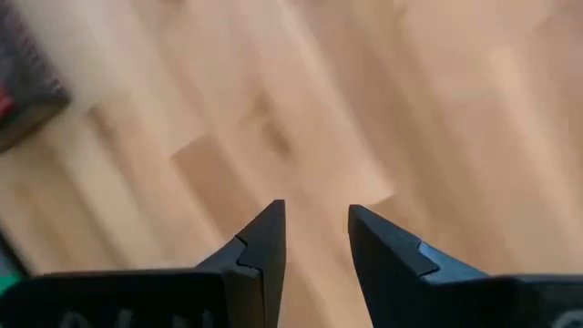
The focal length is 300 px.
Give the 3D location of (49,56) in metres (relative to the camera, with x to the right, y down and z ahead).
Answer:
(-0.188, -0.083, 0.222)

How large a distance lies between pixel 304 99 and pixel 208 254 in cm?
14.4

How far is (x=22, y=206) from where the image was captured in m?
0.256

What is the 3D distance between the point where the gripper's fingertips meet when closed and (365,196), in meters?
0.105

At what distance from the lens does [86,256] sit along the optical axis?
0.841 feet

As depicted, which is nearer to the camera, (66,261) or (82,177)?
(82,177)

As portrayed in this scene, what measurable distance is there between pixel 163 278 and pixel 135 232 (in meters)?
0.242

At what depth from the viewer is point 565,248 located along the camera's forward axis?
0.192 metres

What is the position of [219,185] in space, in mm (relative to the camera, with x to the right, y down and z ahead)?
(-58, 16, 223)

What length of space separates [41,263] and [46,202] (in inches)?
2.44

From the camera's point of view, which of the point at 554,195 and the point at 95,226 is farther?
the point at 95,226

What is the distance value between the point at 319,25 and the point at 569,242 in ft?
0.708

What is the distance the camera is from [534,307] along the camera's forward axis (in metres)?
0.037

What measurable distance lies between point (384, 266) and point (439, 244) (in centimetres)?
15.5

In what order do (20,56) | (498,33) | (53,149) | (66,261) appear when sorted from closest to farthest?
(498,33), (20,56), (53,149), (66,261)

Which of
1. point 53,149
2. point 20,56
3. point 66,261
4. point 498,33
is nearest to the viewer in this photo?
point 498,33

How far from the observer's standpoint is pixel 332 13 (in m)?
0.186

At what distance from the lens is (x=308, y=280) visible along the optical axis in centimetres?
22.7

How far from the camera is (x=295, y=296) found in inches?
9.13

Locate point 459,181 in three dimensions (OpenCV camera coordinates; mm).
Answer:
(108, 11, 195)

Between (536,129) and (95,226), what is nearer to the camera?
(536,129)

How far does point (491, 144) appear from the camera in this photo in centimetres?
18.7

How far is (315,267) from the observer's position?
224mm

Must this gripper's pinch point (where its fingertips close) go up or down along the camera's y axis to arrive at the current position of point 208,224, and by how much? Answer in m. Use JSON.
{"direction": "down", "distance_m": 0.029}

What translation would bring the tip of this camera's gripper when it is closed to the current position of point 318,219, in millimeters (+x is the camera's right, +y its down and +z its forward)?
(5, 21, 106)

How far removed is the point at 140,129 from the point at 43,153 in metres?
0.095

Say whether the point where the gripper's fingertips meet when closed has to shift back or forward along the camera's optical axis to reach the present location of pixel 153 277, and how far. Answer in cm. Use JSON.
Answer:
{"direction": "back", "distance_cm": 7.3}
